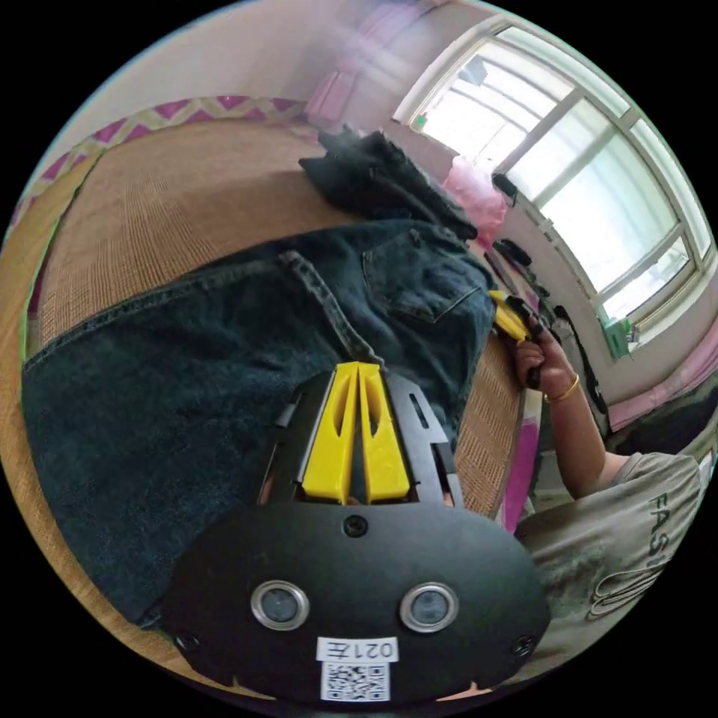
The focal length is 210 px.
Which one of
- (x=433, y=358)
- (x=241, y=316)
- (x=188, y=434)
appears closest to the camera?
(x=188, y=434)

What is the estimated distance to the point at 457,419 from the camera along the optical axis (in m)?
0.390

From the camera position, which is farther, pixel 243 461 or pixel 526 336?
pixel 526 336

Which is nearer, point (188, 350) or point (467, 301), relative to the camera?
point (188, 350)

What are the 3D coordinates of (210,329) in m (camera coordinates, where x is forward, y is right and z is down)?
(0.251, -0.214, -0.052)

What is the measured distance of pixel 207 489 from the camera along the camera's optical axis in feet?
0.611

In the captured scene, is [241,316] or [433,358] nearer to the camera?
[241,316]

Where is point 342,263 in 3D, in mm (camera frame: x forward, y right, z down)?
(426, -41, -222)

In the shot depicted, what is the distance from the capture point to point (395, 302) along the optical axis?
45.4cm

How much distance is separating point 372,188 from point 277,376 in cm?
65.4

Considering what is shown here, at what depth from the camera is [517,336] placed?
0.640 metres

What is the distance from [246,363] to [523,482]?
78.7 centimetres

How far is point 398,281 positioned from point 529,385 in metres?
0.571

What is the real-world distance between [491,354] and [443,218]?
0.565 meters

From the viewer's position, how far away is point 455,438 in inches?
14.07

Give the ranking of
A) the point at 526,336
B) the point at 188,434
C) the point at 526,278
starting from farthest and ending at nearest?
the point at 526,278, the point at 526,336, the point at 188,434

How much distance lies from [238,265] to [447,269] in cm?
53.3

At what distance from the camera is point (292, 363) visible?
30.3cm

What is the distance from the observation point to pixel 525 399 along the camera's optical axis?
2.069ft

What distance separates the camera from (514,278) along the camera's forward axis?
138.1 centimetres

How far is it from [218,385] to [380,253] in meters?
0.462

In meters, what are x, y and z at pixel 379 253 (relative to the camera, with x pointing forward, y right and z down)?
(0.488, 0.045, -0.285)

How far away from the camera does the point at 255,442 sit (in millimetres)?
238
